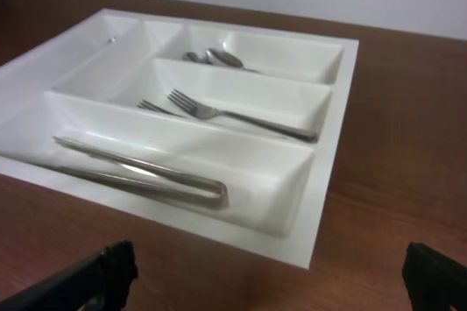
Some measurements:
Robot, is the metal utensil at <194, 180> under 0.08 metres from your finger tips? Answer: no
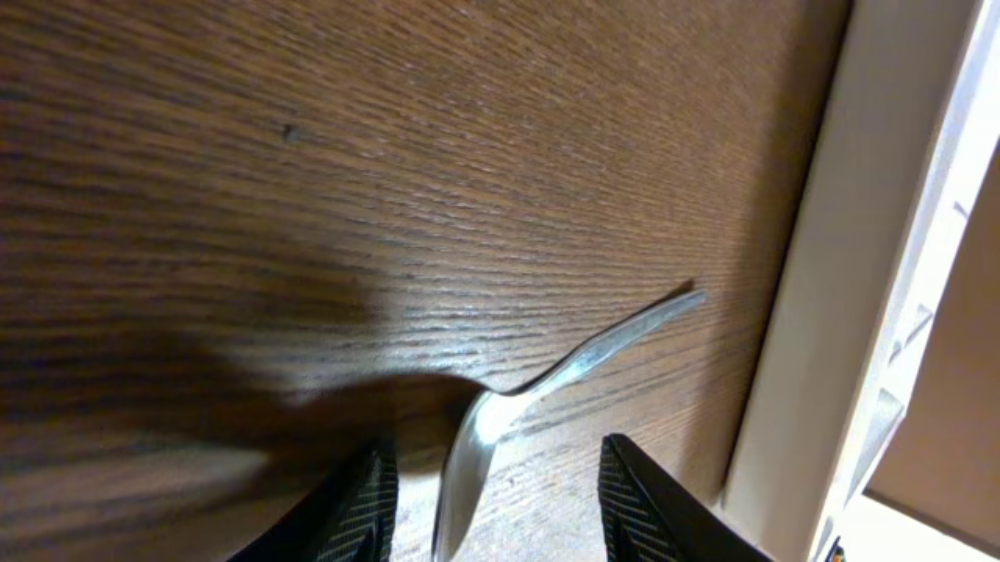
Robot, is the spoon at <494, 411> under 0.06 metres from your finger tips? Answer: yes
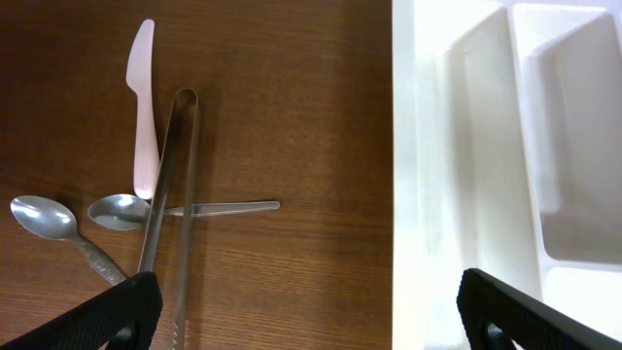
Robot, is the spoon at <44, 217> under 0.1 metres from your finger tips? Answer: no
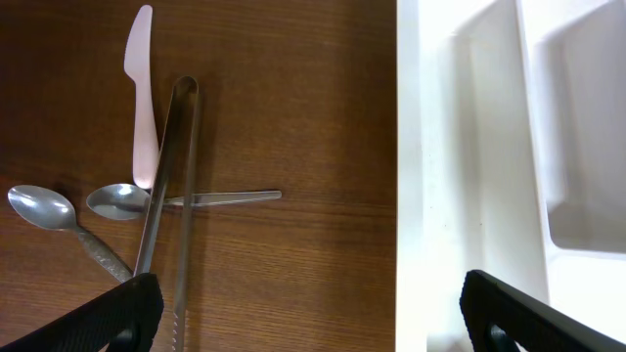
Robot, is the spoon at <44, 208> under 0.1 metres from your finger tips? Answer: no
